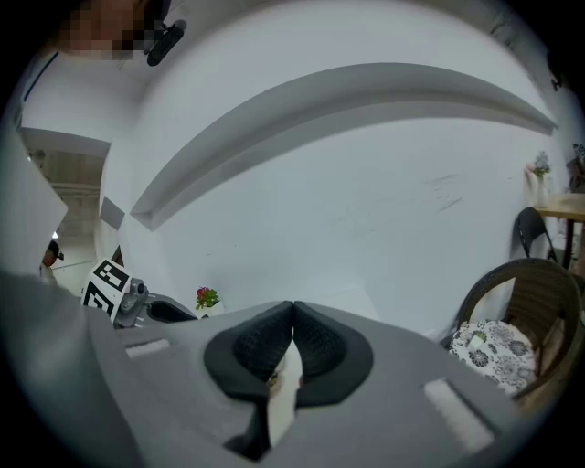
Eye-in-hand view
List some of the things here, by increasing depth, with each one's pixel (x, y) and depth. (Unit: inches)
- potted red flower: [207, 300], 20.5 in
- white flower vase: [218, 308], 21.4 in

